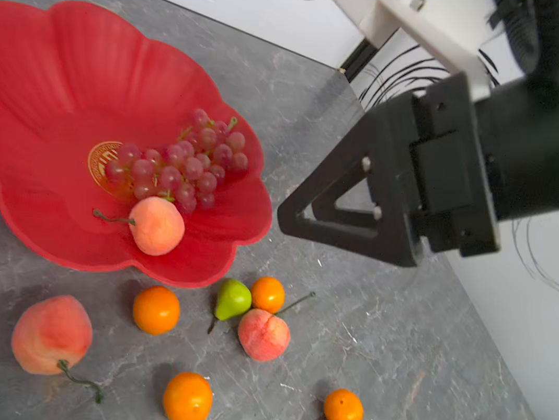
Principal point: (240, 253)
Taking the camera as the origin, where is the big peach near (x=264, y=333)? Express it as x, y, z in cm along x right, y forward, z up. -> (2.0, 27.7, -5.3)
